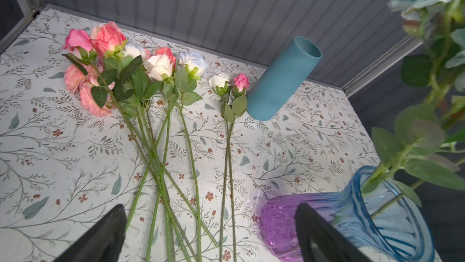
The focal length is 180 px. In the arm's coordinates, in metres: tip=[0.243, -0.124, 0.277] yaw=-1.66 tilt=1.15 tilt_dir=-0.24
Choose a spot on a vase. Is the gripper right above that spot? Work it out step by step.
Vase: at (396, 233)
Spot straight below the gripper: (156, 245)
Gap right in the image ~ 0.267 m
Gap up in the image ~ 0.004 m
Image right, in the arm's axes = (cos(yaw), sin(yaw)) = (cos(-1.66), sin(-1.66)) = (-0.089, -0.996)
Image up, in the arm's axes = (-sin(yaw), cos(yaw)) = (0.996, -0.089)
Move = gap right * image right + gap up * image up = 0.267 * (-0.089, -0.996) + 0.004 * (0.996, -0.089) = (-0.020, -0.266) m
Goal = tip + move = (0.243, -0.124) + (-0.020, -0.266) = (0.223, -0.390) m
Distance to move = sqrt((-0.020)**2 + (-0.266)**2) = 0.267 m
Lined up (within 0.02 m)? 0.267 >= 0.02, so no
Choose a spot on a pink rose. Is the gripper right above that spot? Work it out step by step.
Pink rose: at (107, 36)
Spot straight below the gripper: (156, 245)
Gap right in the image ~ -0.166 m
Gap up in the image ~ 0.319 m
Image right, in the arm's axes = (cos(yaw), sin(yaw)) = (cos(-1.66), sin(-1.66)) = (-0.089, -0.996)
Image up, in the arm's axes = (-sin(yaw), cos(yaw)) = (0.996, -0.089)
Move = gap right * image right + gap up * image up = -0.166 * (-0.089, -0.996) + 0.319 * (0.996, -0.089) = (0.332, 0.137) m
Goal = tip + move = (0.243, -0.124) + (0.332, 0.137) = (0.575, 0.013) m
Distance to move = sqrt(0.332**2 + 0.137**2) = 0.359 m
Lined up (within 0.02 m)? 0.359 >= 0.02, so no
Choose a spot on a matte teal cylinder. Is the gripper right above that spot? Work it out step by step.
Matte teal cylinder: at (292, 66)
Spot straight below the gripper: (156, 245)
Gap right in the image ~ 0.221 m
Gap up in the image ~ 0.294 m
Image right, in the arm's axes = (cos(yaw), sin(yaw)) = (cos(-1.66), sin(-1.66)) = (-0.089, -0.996)
Image up, in the arm's axes = (-sin(yaw), cos(yaw)) = (0.996, -0.089)
Move = gap right * image right + gap up * image up = 0.221 * (-0.089, -0.996) + 0.294 * (0.996, -0.089) = (0.273, -0.246) m
Goal = tip + move = (0.243, -0.124) + (0.273, -0.246) = (0.516, -0.370) m
Distance to move = sqrt(0.273**2 + (-0.246)**2) = 0.367 m
Lined up (within 0.02 m)? 0.367 >= 0.02, so no
